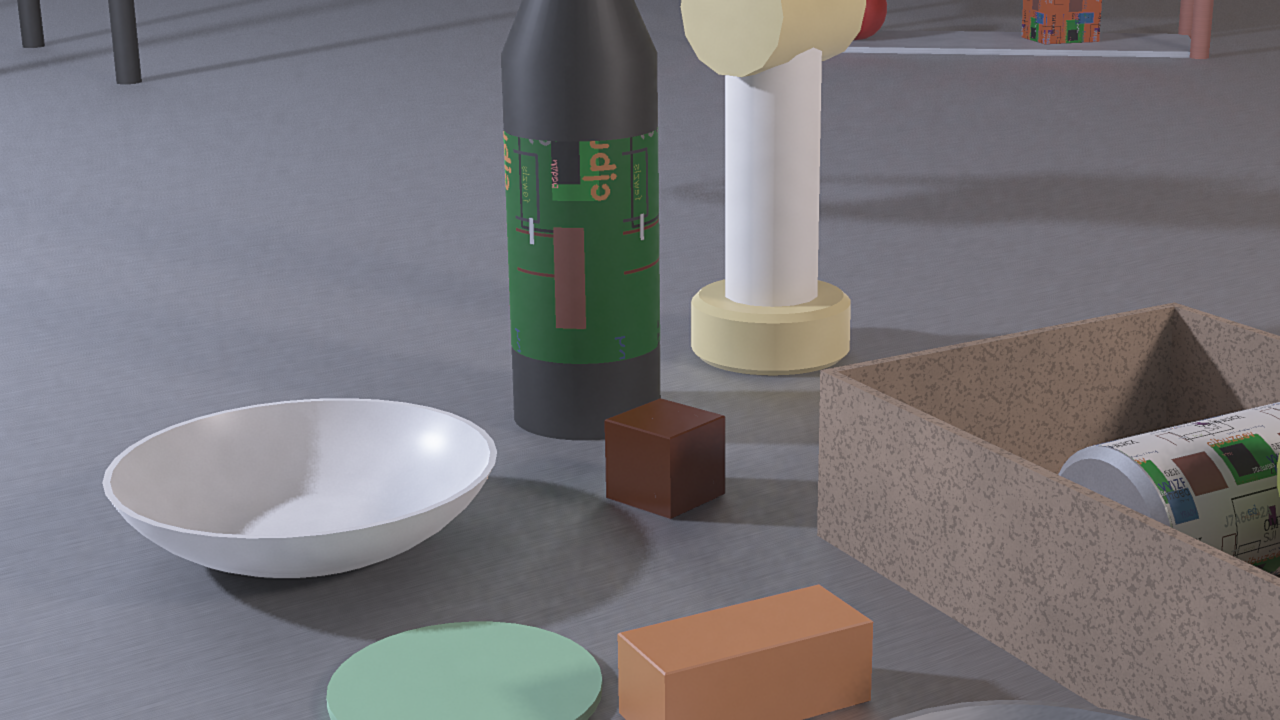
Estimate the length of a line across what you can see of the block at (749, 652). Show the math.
Physical span ≈ 8.9 cm
Edge pixels: (618, 652), (871, 652)
Span in pixels = 871 − 618 = 253 px
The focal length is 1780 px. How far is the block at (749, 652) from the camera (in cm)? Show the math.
Distance = focal length × physical span ÷ span in pixels = 1780 × 8.9 ÷ 253 = 62.6 cm
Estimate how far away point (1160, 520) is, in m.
0.650
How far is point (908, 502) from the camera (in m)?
0.704
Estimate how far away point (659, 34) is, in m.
2.352
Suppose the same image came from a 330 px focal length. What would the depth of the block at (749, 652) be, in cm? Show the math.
Distance = focal length × physical span ÷ span in pixels = 330 × 8.9 ÷ 253 = 11.6 cm
